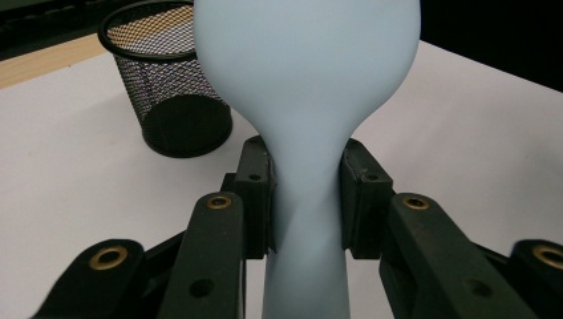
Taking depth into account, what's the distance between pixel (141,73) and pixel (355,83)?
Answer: Approximately 156 mm
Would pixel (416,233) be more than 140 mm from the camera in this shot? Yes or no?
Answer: No
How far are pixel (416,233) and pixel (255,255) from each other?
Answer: Approximately 45 mm
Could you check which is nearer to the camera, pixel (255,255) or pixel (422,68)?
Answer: Pixel (255,255)
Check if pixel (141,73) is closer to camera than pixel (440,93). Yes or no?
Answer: Yes
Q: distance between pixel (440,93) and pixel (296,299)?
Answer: Approximately 343 mm
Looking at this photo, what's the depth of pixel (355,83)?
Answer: Approximately 89 mm
